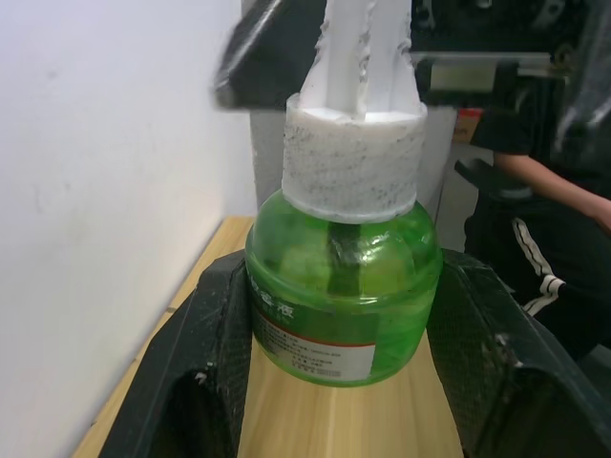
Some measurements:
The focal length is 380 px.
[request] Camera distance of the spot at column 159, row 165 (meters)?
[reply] About 0.394 m
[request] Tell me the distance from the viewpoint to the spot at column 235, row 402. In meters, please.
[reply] About 0.066 m
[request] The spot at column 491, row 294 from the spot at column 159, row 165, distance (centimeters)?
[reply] About 38.0 cm
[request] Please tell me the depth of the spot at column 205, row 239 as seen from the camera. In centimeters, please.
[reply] About 52.7 cm
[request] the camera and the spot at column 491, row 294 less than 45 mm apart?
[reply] Nope
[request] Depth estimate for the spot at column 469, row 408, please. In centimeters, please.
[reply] About 6.7 cm
